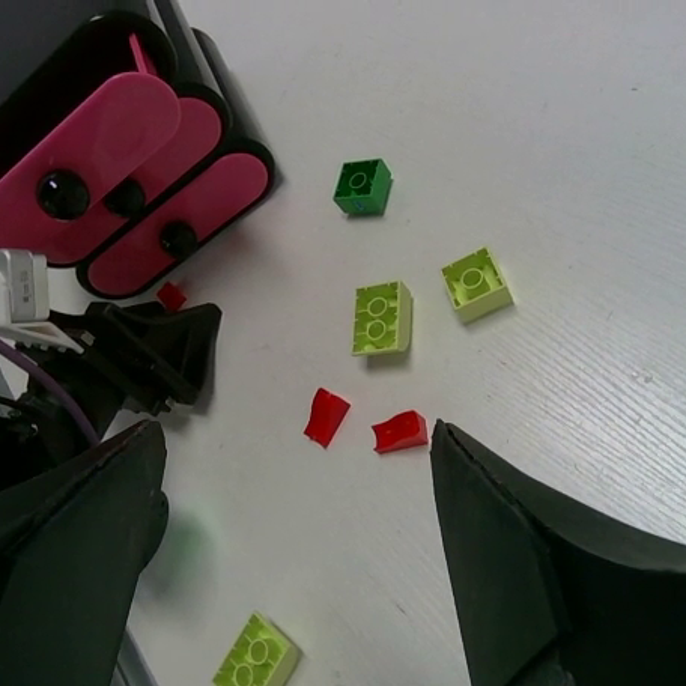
(1) Does a forward translation of 0.1 m leave the gripper's fingertips short of the point level with the small dark green lego seen at 363,187? Reply YES or NO.
Solution: YES
(2) From the camera's perspective, does the red lego seen at 330,409 sit right or left of the hand?
Solution: right
(3) In image coordinates, is the end effector's position left of the small dark green lego seen at 363,187? Reply YES or NO.
Solution: YES
(4) From what you can see on screen, is the red lego seen at 330,409 up or down from the small dark green lego seen at 363,187?
Solution: down
